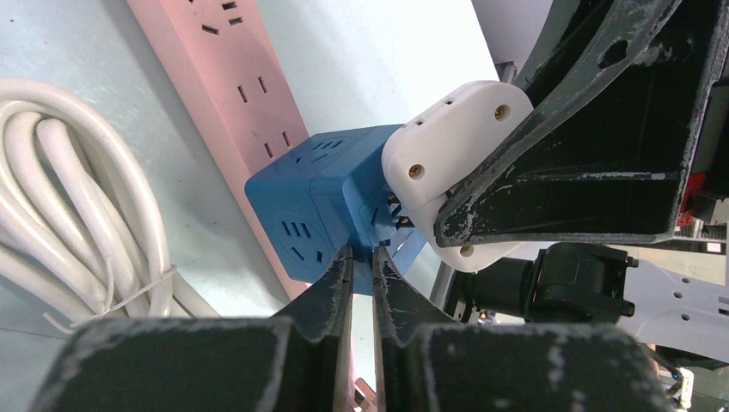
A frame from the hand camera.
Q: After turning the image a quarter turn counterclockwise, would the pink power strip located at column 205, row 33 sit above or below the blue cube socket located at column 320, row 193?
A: Below
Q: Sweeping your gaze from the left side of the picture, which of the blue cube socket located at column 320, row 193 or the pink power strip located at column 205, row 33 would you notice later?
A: The blue cube socket
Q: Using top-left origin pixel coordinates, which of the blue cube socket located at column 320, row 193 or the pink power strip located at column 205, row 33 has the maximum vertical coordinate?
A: The blue cube socket
